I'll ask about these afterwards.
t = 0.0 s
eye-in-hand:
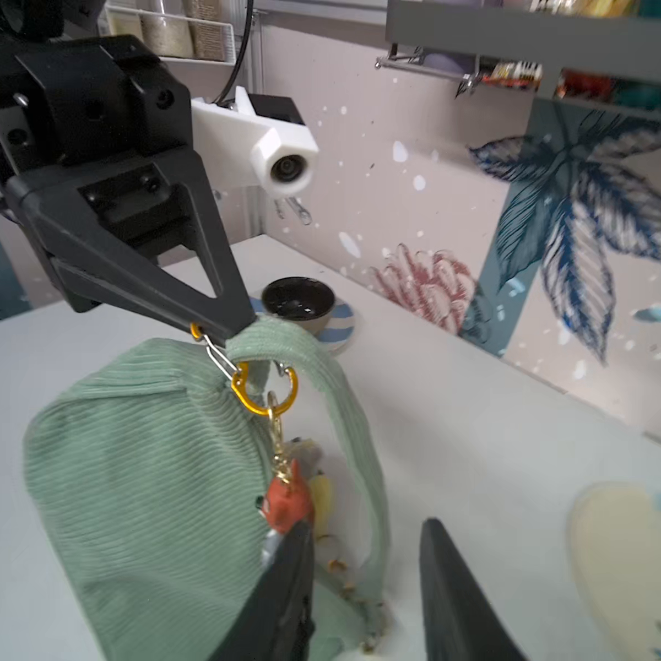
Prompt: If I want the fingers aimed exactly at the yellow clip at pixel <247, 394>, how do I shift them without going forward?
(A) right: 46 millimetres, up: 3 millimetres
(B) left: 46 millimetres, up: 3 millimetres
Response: (B) left: 46 millimetres, up: 3 millimetres

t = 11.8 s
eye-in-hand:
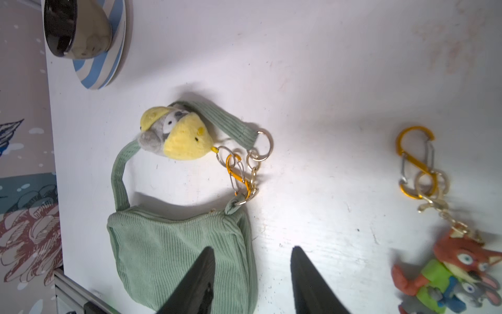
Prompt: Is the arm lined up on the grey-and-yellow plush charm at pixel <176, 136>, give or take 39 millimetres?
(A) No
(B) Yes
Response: (A) No

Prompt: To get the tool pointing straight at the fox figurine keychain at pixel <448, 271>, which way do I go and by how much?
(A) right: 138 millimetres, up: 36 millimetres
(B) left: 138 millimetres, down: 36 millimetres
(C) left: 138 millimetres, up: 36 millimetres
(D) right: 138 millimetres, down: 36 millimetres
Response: (D) right: 138 millimetres, down: 36 millimetres

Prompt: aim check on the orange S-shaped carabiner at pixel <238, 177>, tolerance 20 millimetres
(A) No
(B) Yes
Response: (A) No

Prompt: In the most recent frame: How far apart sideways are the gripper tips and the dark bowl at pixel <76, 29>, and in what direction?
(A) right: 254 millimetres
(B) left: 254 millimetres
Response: (B) left: 254 millimetres

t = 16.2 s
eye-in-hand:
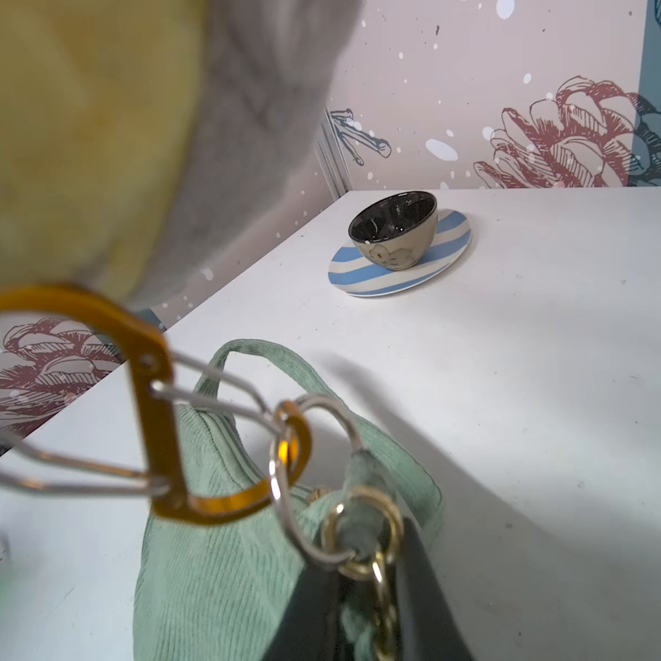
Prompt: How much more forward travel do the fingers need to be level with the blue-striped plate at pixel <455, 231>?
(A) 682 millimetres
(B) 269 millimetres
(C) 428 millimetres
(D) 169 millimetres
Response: (C) 428 millimetres

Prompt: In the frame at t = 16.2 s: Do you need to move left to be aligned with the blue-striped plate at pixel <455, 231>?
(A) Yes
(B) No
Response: (B) No

